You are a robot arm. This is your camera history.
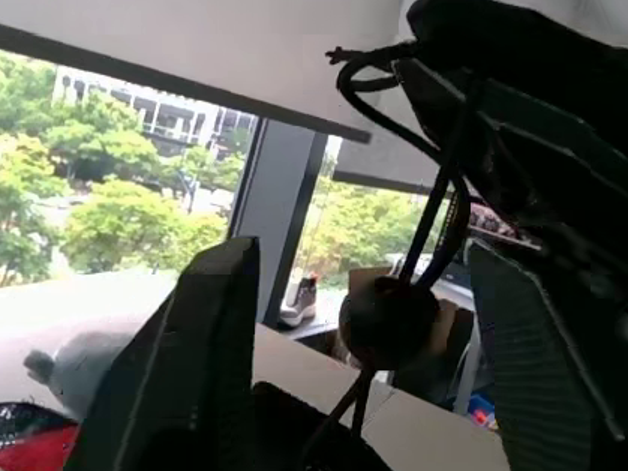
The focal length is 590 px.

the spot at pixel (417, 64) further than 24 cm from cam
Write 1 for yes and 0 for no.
0
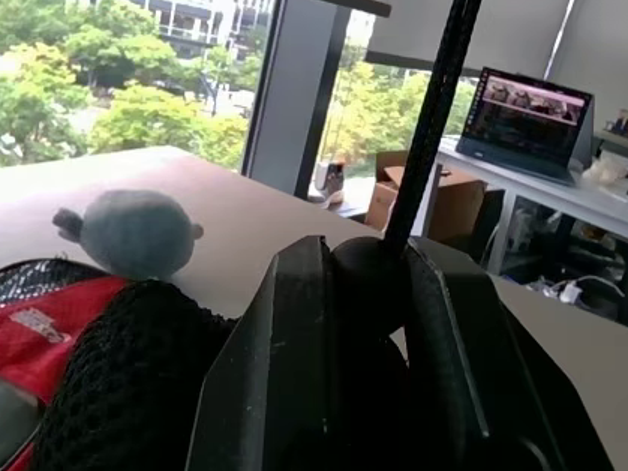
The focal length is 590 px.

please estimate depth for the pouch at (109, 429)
Roughly 8.0 cm from the viewpoint.
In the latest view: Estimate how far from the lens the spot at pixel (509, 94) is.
Estimated at 145.3 cm.
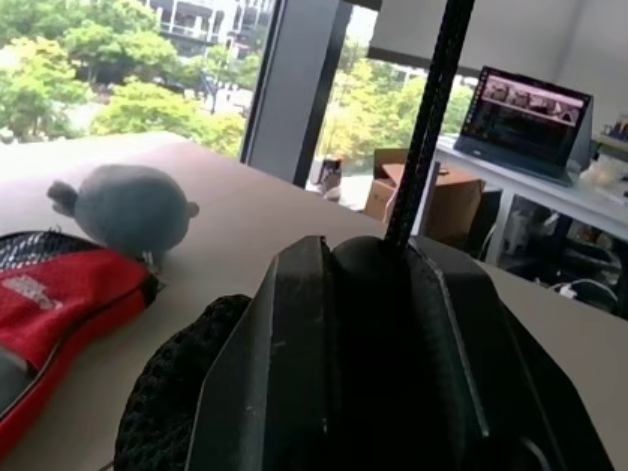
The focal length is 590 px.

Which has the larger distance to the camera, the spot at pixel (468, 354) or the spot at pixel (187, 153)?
The spot at pixel (187, 153) sits farther back.
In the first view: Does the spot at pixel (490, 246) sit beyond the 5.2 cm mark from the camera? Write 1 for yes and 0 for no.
1
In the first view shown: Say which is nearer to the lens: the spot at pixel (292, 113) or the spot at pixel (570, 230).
Going with the spot at pixel (570, 230).
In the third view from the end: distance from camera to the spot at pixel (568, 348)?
Estimated at 7.0 cm.
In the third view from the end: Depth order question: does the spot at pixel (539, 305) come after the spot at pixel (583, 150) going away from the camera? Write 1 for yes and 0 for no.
0
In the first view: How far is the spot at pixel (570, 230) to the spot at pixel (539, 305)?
Around 4.1 cm, point to point.
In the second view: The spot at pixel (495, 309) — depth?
I'd estimate 7.5 cm.
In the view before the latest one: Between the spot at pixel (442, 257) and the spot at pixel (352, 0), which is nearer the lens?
That would be the spot at pixel (442, 257).
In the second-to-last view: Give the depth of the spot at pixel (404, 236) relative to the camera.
The spot at pixel (404, 236) sits about 10.0 cm away.
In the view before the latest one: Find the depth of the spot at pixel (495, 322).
About 7.2 cm from the camera.
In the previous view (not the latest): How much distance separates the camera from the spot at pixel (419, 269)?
8.8 cm, roughly.
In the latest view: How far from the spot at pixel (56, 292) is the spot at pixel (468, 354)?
Approximately 31.7 cm.
